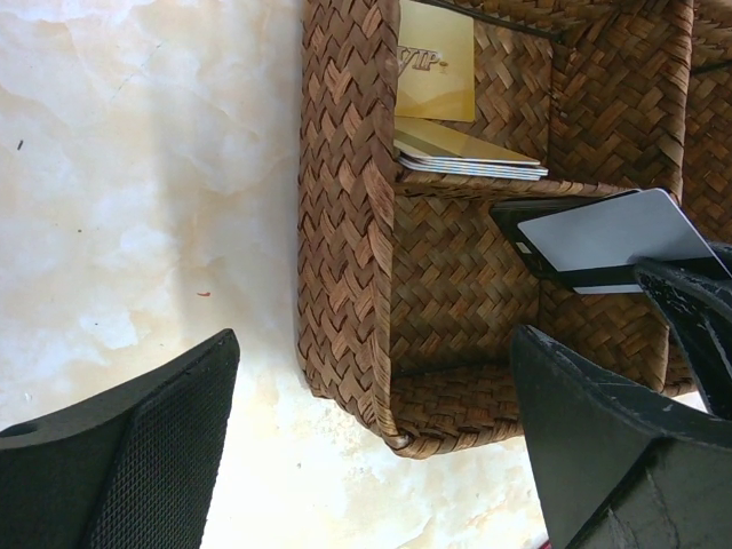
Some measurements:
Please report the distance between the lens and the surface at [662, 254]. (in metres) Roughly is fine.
roughly 0.20 metres
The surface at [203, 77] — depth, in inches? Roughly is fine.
roughly 8 inches
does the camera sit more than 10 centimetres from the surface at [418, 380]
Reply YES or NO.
YES
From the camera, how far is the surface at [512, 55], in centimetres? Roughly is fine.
roughly 27 centimetres
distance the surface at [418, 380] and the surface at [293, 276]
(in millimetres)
roughly 83 millimetres
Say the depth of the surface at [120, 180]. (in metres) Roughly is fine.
roughly 0.19 metres
